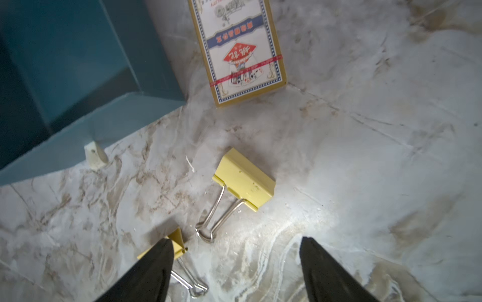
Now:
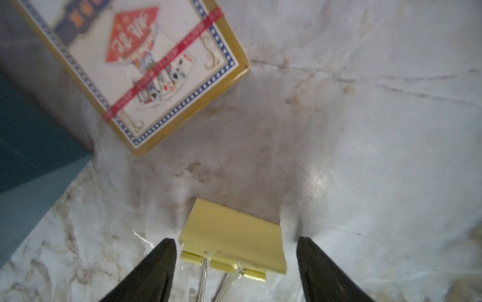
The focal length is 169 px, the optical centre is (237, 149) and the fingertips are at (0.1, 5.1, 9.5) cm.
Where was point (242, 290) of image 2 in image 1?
[237, 222]
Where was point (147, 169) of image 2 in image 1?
[211, 121]
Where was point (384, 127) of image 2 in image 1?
[350, 141]
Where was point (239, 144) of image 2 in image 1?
[267, 124]
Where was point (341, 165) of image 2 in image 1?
[320, 155]
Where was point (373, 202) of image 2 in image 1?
[334, 186]
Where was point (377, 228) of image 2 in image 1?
[333, 206]
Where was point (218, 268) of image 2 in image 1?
[231, 192]
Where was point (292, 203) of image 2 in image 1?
[287, 170]
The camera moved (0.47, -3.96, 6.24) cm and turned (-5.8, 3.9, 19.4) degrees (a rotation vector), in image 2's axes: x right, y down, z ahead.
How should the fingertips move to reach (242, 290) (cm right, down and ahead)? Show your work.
Match in image 1: (237, 222)
Lens distortion: small
With the camera's turn undone = (237, 222) rotated by (5.8, -3.9, -19.4) degrees = (246, 201)
Parallax in y = 201 - 290 = -89 px
Pixels from centre = 201 - 149 = 52 px
Depth = (focal length * move down - pixels from centre * move ahead) / parallax = (169 * (-3.96) - 52 * 6.24) / (-89) = (-669.24 - 324.48) / (-89) = -993.72 / (-89) = 11.2 cm
Right of the camera: about 0.3 cm
Down from the camera: about 8.7 cm
Offset = (right, down, depth) - fingertips = (0.3, 8.7, 11.2) - (0.1, 5.1, 9.5) = (0.2, 3.6, 1.7) cm
Would closing now pinch that exact spot? no
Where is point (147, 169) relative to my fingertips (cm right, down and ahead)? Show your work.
Match in image 1: (211, 121)
Lens distortion: small
With the camera's turn undone = (211, 121) rotated by (5.8, -3.9, -19.4) degrees = (188, 116)
Parallax in y = 116 - 169 = -53 px
Pixels from centre = 116 - 149 = -33 px
Depth = (focal length * move down - pixels from centre * move ahead) / parallax = (169 * (-3.96) - (-33) * 6.24) / (-53) = (-669.24 - (-205.92)) / (-53) = -463.32 / (-53) = 8.7 cm
Right of the camera = (x - centre x) * depth / focal length = (147 - 237) * 8.7 / 169 = -4.6 cm
Down from the camera = (y - centre y) * depth / focal length = (169 - 149) * 8.7 / 169 = 1.0 cm
Offset = (right, down, depth) - fingertips = (-4.6, 1.0, 8.7) - (0.1, 5.1, 9.5) = (-4.7, -4.1, -0.8) cm
Would closing now pinch that exact spot? no
